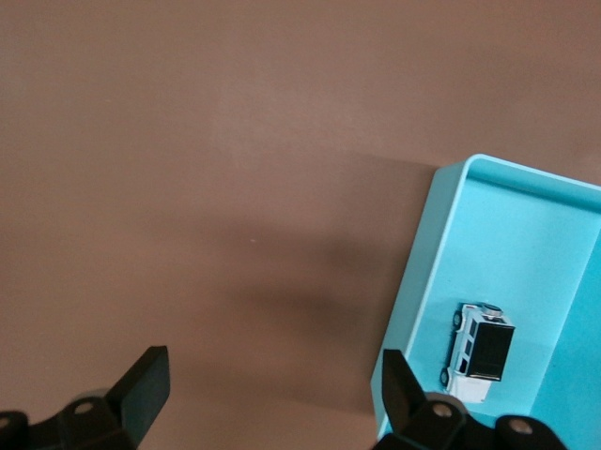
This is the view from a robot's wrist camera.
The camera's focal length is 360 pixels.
Q1. Find the left/right offset of the cyan bin at (413, 282) relative to the tips of the gripper. In m, please. Answer in JSON. Use signs: + is right.
A1. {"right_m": 0.137}

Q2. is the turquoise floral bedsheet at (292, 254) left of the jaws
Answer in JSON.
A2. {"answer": null}

Q3. Where in the image do you see the white jeep toy, and how far from the camera (in m)? Answer in JSON.
A3. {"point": [479, 352], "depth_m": 0.422}

